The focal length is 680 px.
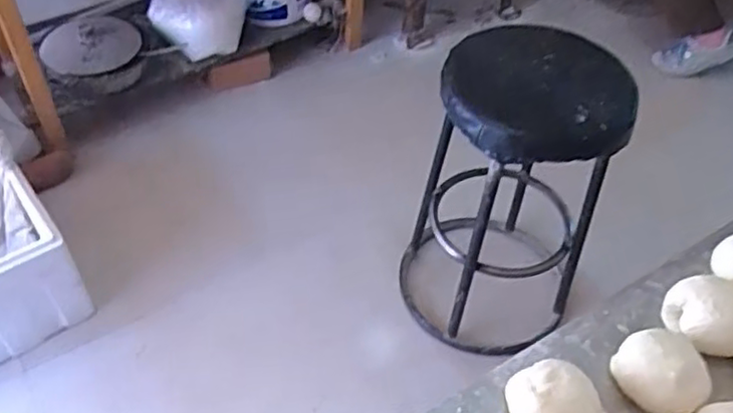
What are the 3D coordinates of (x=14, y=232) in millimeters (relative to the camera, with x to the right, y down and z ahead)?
(-769, 57, 1449)

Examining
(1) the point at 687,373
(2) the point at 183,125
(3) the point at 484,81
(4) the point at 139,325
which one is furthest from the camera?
(2) the point at 183,125

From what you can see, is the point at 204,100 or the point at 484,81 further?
the point at 204,100

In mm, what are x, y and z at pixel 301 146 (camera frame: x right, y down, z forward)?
(-190, -175, 1971)

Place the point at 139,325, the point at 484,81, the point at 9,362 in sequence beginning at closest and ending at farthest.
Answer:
1. the point at 484,81
2. the point at 9,362
3. the point at 139,325

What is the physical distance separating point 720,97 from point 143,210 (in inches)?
72.83

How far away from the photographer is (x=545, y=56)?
3.862 ft

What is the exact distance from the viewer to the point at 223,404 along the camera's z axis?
1494mm

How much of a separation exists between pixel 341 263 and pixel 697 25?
4.891 ft

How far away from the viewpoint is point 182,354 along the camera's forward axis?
5.037 feet

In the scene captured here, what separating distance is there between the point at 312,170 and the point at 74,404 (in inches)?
34.82

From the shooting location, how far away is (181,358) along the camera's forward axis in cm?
153.0

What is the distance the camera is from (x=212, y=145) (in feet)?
6.36

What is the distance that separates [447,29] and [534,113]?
1328mm

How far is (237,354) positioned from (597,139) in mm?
925

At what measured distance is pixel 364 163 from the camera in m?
2.09

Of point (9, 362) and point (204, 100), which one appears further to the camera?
point (204, 100)

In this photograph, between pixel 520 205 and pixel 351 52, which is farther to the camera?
pixel 351 52

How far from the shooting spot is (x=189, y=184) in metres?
1.95

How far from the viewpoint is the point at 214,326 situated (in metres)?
1.59

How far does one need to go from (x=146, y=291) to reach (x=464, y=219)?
2.596 feet

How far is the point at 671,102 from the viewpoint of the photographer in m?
2.30

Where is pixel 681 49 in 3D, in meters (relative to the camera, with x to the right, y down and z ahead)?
(0.988, -0.493, 2.189)
